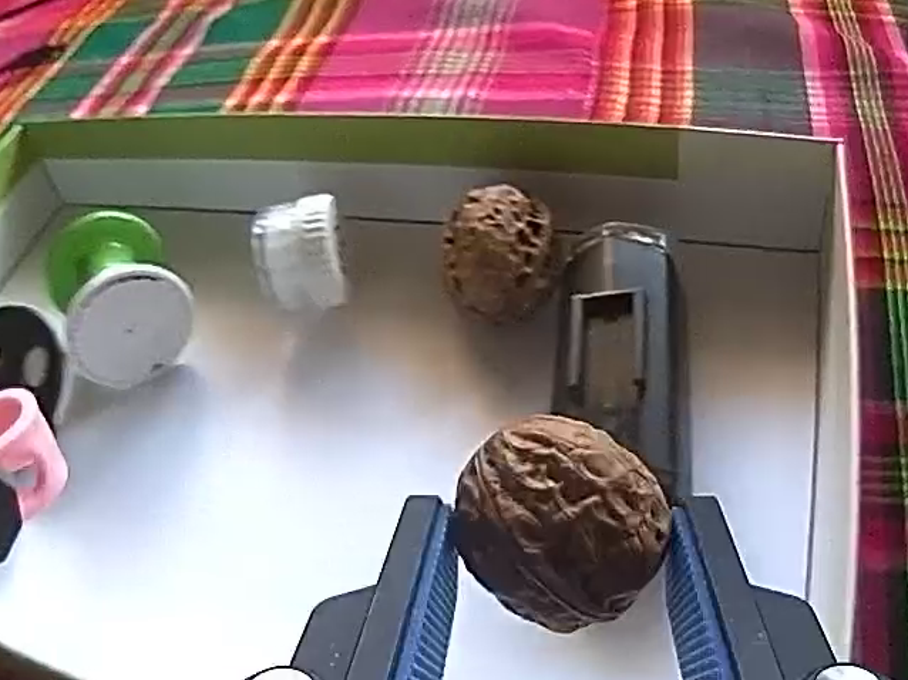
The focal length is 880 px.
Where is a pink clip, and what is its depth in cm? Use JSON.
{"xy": [7, 437], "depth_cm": 13.7}
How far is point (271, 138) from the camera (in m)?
0.22
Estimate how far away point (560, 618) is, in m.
0.11
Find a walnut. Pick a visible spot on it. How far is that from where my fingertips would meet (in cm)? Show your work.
Where the fingertips would meet: at (557, 544), depth ≈ 12.9 cm
Walnut: at (561, 519), depth ≈ 10.8 cm
Ahead = object depth - fingertip depth = 10.8 - 12.9 = -2.1 cm
Right of the fingertips ≈ 0.0 cm
Down from the fingertips ≈ -0.9 cm
Total distance = √(ahead² + right² + down²) = √((-2.1)² + 0.0² + (-0.9)²) = 2.3 cm
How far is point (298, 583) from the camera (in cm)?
16.4
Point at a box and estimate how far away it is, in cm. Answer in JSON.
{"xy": [238, 488], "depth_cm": 18.0}
